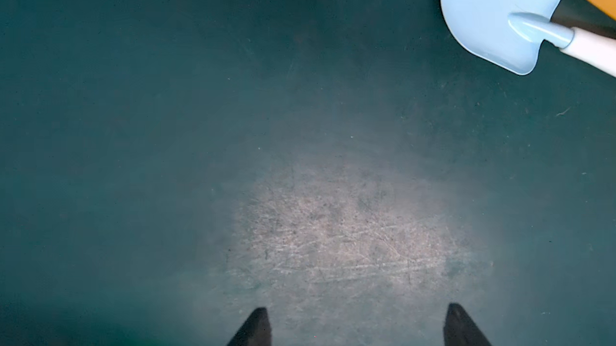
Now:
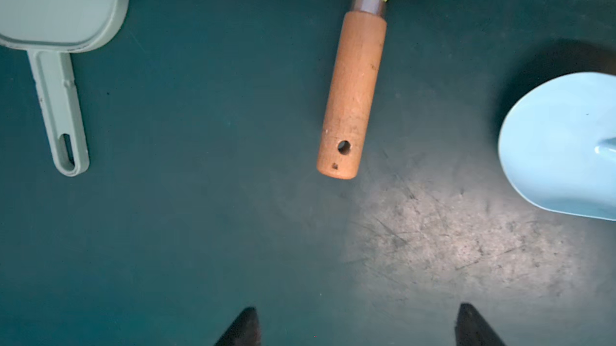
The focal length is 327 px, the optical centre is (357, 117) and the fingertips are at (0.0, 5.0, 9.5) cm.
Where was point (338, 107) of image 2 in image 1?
out of view
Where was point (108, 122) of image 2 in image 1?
out of view
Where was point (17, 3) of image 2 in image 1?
out of view
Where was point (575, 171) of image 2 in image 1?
[493, 29]
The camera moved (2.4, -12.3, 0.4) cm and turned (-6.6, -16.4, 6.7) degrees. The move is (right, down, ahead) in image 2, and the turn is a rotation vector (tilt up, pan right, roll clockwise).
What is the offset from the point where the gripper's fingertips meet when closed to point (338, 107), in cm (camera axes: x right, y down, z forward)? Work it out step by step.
In image 1: out of view, so can't triangulate
Depth by eye ≈ 17.1 cm
Right of the camera = (x - centre x) * depth / focal length = (338 - 357) * 17.1 / 327 = -1.0 cm
Down from the camera = (y - centre y) * depth / focal length = (107 - 117) * 17.1 / 327 = -0.5 cm
From the fingertips = (right, down, depth) - fingertips = (-1.0, -0.5, 17.1) - (0.0, 5.0, 9.5) = (-1.0, -5.5, 7.6) cm
Is that point where the fingertips would close? no
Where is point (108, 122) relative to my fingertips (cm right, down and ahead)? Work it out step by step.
In image 1: out of view, so can't triangulate
Depth by eye ≈ 22.6 cm
Right of the camera = (x - centre x) * depth / focal length = (108 - 357) * 22.6 / 327 = -17.2 cm
Down from the camera = (y - centre y) * depth / focal length = (122 - 117) * 22.6 / 327 = 0.3 cm
From the fingertips = (right, down, depth) - fingertips = (-17.2, 0.3, 22.6) - (0.0, 5.0, 9.5) = (-17.2, -4.7, 13.1) cm
Is that point where the fingertips would close? no
